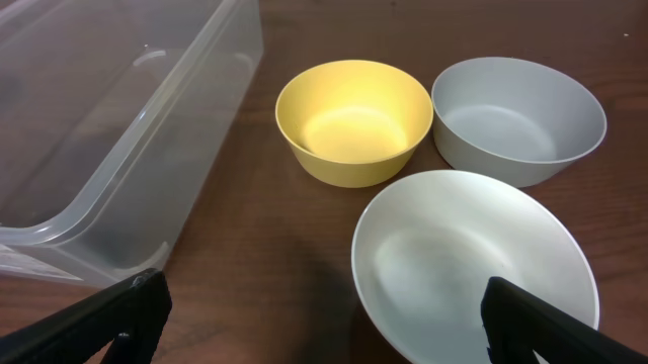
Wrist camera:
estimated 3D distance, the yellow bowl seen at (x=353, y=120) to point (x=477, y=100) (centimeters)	11.3
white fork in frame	No.
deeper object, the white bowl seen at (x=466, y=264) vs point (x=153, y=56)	point (x=153, y=56)
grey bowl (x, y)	(x=516, y=115)
